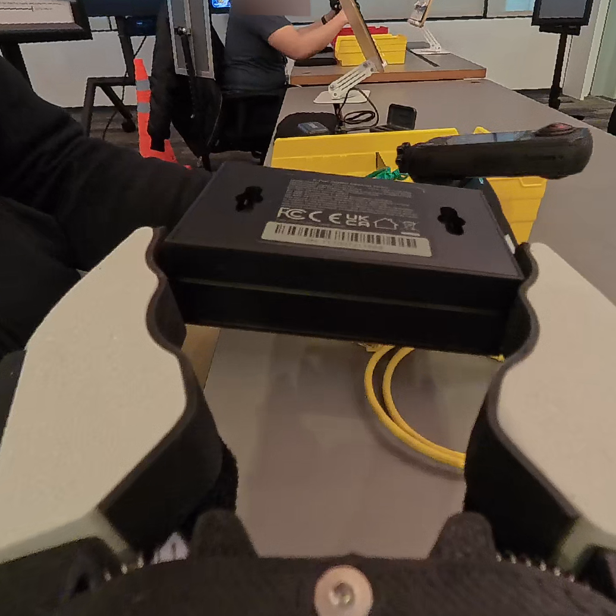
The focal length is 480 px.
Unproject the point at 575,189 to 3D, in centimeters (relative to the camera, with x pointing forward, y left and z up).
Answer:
(69.3, -41.2, 18.2)

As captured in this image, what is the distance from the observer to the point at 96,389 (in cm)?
8.1

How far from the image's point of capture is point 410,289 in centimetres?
11.1

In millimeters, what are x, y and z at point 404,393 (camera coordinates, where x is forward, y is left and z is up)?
(362, -74, -63)

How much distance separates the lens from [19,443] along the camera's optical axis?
0.240 feet

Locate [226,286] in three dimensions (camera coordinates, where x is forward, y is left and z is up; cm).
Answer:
(11.7, 1.9, 0.5)

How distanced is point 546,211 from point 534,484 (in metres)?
0.657

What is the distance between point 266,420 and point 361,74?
1373 millimetres

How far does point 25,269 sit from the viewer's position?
0.349 metres

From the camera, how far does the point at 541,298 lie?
0.312ft

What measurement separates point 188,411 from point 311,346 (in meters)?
0.342

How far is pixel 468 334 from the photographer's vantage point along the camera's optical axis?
117 millimetres

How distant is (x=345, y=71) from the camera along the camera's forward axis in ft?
5.997

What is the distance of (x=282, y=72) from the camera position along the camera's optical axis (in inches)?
81.46

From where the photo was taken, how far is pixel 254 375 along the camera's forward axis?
39.0 cm
